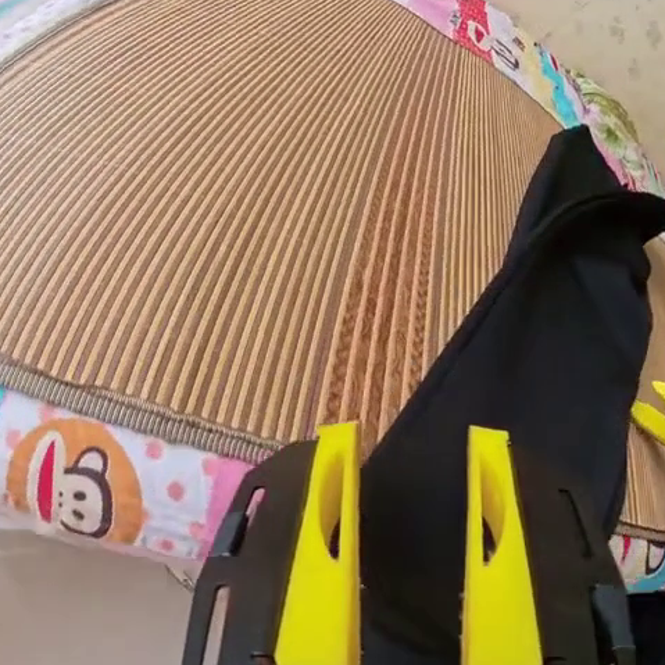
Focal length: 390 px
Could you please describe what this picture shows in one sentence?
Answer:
A gripper with yellow fingers is held over a piece of black fabric lying on a brown striped mat, with colorful cartoon-monkey fabric around the mat's edges.
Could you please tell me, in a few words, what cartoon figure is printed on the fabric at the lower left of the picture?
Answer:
A cartoon monkey face
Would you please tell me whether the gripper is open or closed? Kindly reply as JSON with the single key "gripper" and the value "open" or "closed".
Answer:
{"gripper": "open"}
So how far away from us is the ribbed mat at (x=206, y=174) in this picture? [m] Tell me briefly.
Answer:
It's 0.304 metres away.
